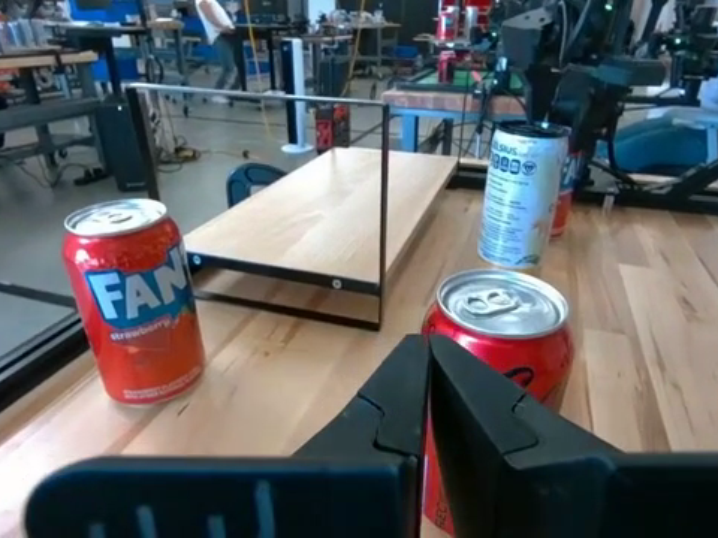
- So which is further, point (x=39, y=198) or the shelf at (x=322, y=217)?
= point (x=39, y=198)
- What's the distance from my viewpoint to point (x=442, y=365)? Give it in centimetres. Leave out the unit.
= 8.7
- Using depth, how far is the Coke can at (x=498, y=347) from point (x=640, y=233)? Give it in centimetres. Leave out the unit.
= 50.1
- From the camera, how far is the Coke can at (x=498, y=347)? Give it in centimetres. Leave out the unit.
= 17.8
